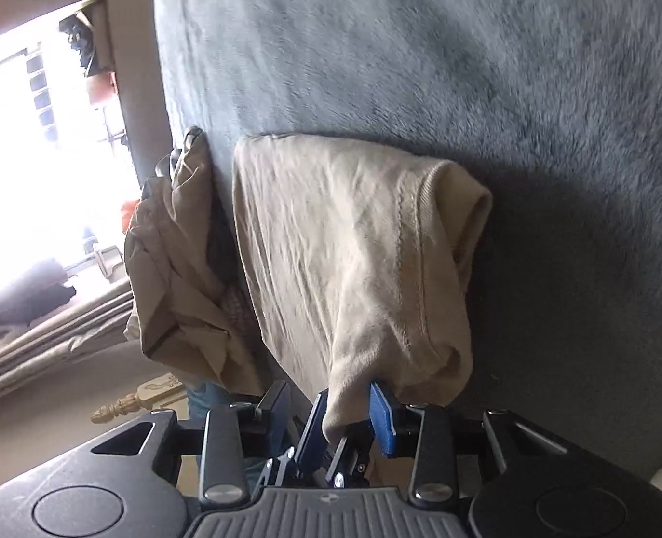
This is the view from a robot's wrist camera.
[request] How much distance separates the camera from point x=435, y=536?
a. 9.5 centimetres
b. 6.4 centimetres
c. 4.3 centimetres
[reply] c. 4.3 centimetres
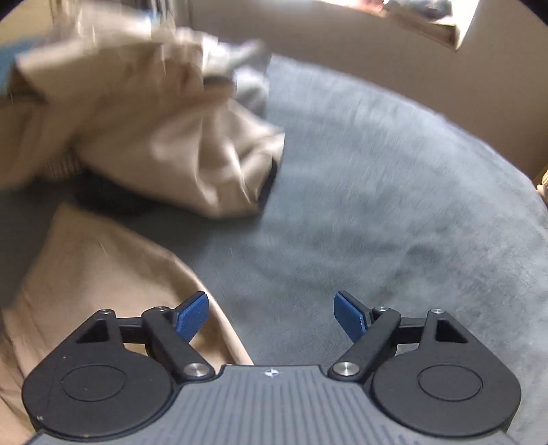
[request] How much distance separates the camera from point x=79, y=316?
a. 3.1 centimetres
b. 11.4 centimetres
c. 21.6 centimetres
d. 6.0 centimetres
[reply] c. 21.6 centimetres
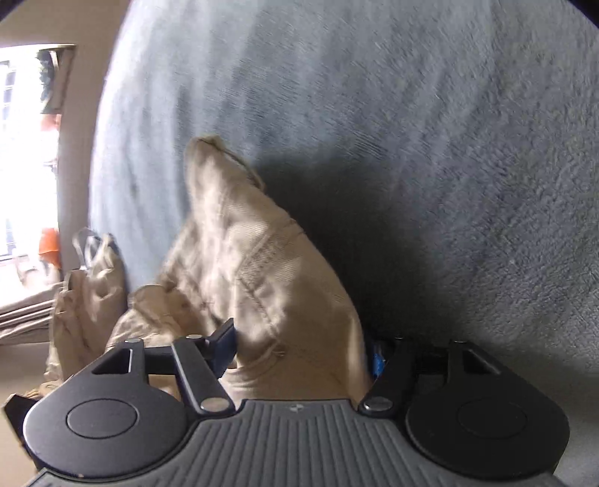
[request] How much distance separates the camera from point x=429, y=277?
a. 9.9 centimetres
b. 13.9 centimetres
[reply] a. 9.9 centimetres
